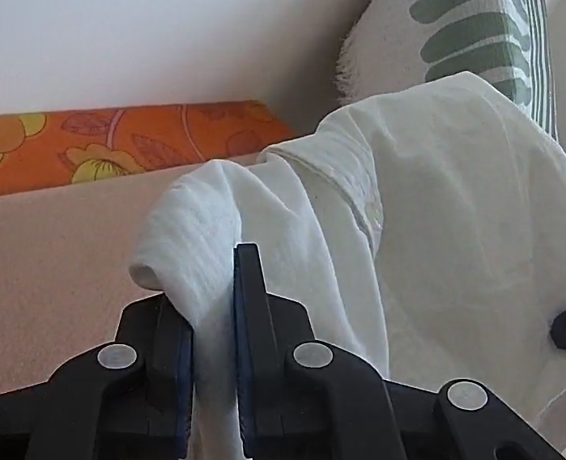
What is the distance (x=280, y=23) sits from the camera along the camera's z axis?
493 mm

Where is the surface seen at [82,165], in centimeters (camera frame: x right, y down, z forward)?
(-14.8, -4.5, 34.5)

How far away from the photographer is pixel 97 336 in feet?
0.85

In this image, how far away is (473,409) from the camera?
0.07 meters

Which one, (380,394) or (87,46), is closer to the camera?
(380,394)

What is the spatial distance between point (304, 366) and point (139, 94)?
1.308 feet

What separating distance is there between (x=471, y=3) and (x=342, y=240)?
18.05 inches

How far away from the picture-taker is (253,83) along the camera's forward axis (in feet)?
1.79

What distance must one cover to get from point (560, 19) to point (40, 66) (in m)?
1.25

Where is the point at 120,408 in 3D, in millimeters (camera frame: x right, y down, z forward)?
(-26, 31, 76)

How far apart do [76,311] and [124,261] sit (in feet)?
0.18

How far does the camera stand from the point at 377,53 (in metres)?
0.54

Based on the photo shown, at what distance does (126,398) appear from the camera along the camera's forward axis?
7.8 cm

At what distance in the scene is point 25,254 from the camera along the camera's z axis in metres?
0.27

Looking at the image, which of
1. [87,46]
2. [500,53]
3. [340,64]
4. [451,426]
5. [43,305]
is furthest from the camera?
[340,64]

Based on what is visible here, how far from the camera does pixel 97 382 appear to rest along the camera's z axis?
0.247ft

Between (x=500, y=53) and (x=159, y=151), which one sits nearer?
(x=159, y=151)

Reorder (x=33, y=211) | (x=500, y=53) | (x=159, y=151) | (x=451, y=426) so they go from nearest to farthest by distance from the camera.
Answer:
(x=451, y=426) → (x=33, y=211) → (x=159, y=151) → (x=500, y=53)

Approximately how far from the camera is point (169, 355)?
0.09m

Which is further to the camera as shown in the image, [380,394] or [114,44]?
[114,44]

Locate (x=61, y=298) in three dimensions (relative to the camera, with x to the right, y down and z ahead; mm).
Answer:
(-123, 43, 261)

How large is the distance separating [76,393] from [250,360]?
3.0cm

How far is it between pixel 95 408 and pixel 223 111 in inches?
18.79
